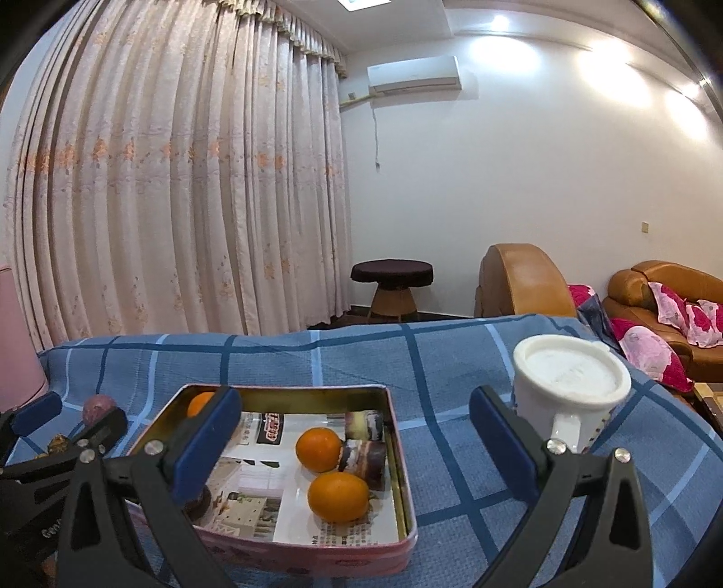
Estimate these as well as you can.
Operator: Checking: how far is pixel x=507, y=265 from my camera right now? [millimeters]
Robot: roughly 1074 mm
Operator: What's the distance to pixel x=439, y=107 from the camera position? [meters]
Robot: roughly 1.839 m
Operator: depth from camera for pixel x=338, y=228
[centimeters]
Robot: roughly 233.6 cm
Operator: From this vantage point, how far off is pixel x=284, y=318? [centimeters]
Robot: roughly 183.8 cm
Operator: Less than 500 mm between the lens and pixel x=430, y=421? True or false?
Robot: true
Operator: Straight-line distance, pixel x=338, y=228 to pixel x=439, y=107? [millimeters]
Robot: roughly 1447 mm
